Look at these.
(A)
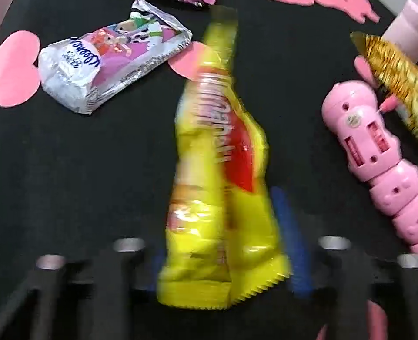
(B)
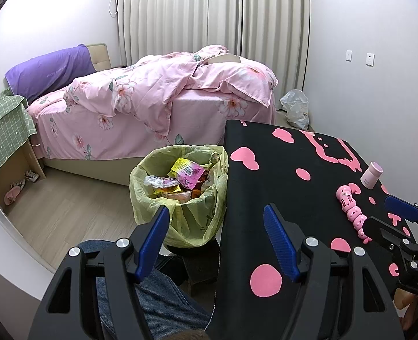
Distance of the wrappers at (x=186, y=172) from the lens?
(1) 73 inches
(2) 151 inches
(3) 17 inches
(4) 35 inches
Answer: (3)
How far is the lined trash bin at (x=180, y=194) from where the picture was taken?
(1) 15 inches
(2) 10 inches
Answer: (1)
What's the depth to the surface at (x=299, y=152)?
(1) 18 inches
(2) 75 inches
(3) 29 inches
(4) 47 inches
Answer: (1)
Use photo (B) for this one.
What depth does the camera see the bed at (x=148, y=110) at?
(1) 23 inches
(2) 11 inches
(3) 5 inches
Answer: (1)
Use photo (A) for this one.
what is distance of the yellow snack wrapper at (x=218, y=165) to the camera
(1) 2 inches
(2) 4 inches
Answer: (2)
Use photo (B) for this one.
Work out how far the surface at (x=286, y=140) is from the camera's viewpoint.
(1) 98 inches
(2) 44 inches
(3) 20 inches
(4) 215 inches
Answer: (3)
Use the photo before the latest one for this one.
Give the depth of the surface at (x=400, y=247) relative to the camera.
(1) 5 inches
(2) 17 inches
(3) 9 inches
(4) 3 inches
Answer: (1)
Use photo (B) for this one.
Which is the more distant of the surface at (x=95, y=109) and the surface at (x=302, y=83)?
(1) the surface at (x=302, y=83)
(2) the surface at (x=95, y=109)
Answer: (1)
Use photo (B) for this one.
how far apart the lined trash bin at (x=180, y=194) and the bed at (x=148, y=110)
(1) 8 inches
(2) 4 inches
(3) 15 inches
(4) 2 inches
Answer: (3)
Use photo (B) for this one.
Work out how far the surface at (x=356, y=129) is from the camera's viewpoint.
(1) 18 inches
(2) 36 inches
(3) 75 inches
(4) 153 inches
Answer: (2)
